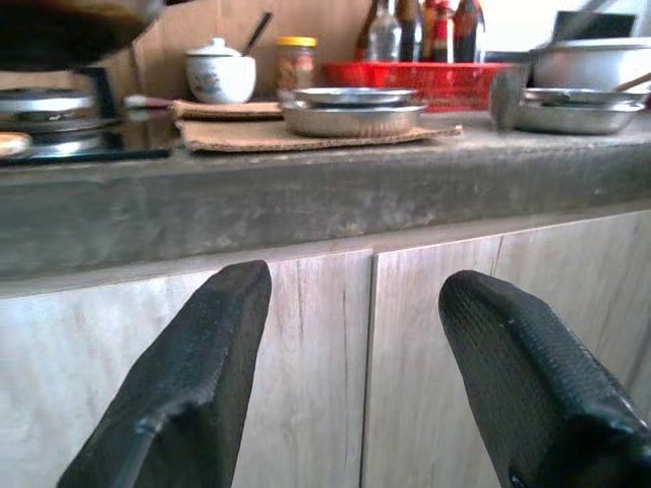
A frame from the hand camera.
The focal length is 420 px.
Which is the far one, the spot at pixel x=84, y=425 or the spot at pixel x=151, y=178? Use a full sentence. From the camera's viewpoint, the farther of the spot at pixel x=84, y=425 and the spot at pixel x=151, y=178 is the spot at pixel x=84, y=425.
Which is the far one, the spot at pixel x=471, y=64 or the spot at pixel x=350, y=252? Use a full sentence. From the camera's viewpoint, the farther of the spot at pixel x=471, y=64 and the spot at pixel x=350, y=252 is the spot at pixel x=471, y=64.
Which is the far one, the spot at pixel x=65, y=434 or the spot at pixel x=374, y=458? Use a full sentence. From the camera's viewpoint, the farther of the spot at pixel x=65, y=434 and the spot at pixel x=374, y=458 is the spot at pixel x=374, y=458.
